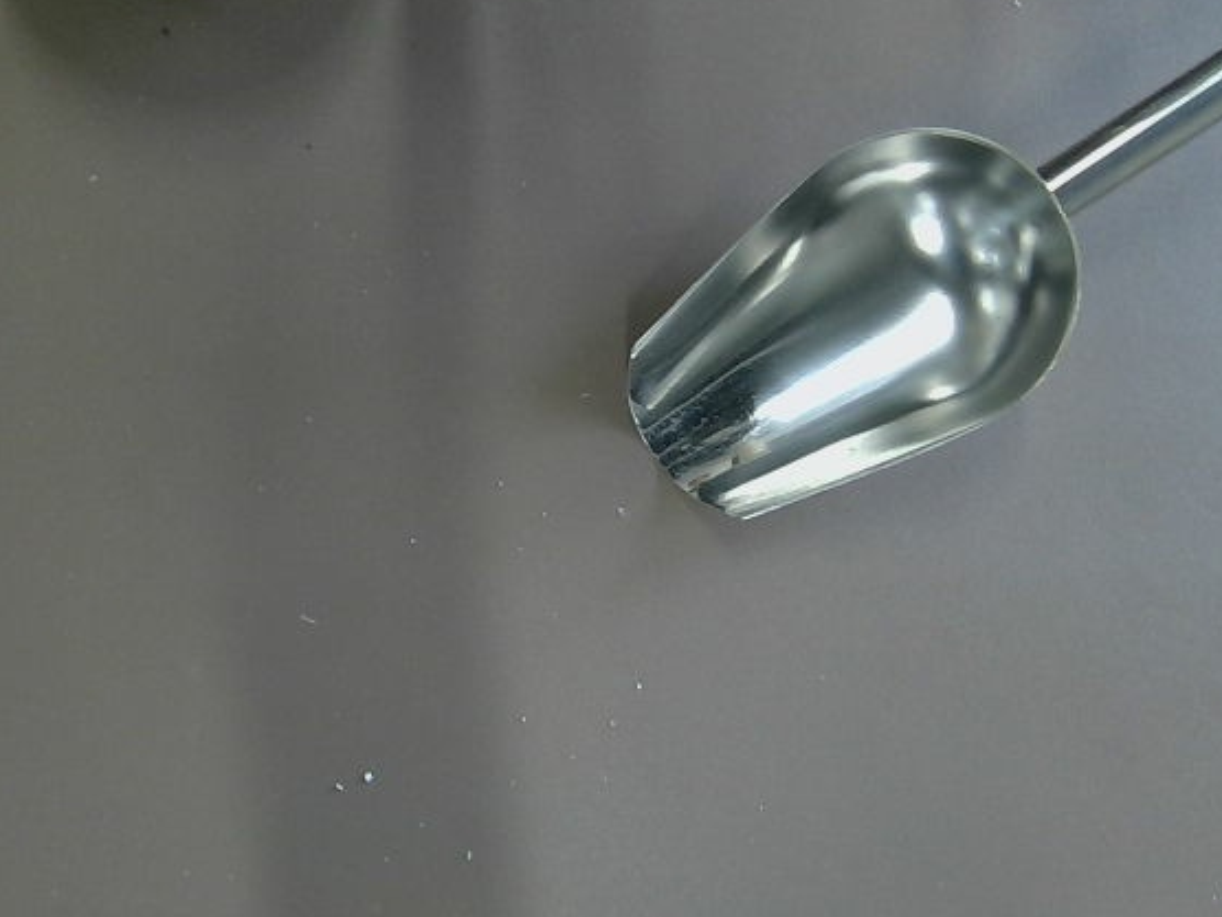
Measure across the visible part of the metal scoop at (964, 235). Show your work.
True size: about 8.8 cm
Opposite edges: (917, 131), (1033, 385)
Apparent size = sqrt((1033 - 917)^2 + (385 - 131)^2) = 279 px
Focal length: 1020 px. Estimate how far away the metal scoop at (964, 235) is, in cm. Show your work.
Depth = focal length * true size / apparent size = 1020 * 8.8 / 279 = 32.2 cm
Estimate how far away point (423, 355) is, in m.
0.36
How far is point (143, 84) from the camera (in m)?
0.36
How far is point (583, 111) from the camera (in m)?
0.36
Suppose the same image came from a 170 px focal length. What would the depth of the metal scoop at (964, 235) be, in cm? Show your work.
Depth = focal length * true size / apparent size = 170 * 8.8 / 279 = 5.4 cm
